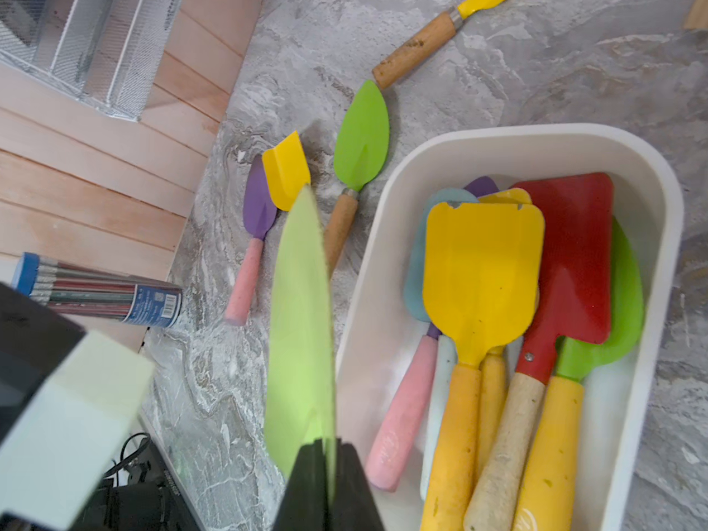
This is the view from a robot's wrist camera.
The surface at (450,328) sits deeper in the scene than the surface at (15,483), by seven inches.
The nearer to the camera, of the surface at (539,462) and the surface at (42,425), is the surface at (42,425).
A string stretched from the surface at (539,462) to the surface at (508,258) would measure four inches.
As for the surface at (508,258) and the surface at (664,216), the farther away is the surface at (508,258).
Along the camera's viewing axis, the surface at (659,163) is seven inches out.
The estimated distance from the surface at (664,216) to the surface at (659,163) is one inch.
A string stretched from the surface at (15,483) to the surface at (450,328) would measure nine inches.
